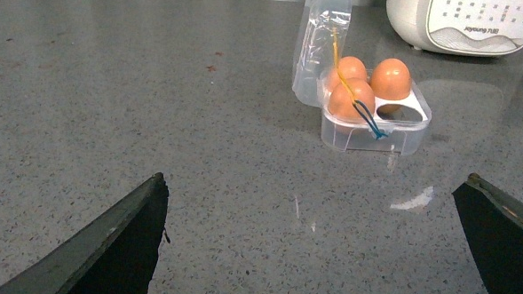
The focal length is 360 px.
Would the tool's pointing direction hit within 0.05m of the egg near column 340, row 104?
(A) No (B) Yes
(A)
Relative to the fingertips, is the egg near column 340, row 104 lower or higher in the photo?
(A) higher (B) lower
(A)
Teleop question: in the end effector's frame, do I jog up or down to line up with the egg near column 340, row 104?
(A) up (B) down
(B)
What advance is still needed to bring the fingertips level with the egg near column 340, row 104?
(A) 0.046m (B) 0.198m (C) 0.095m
(B)
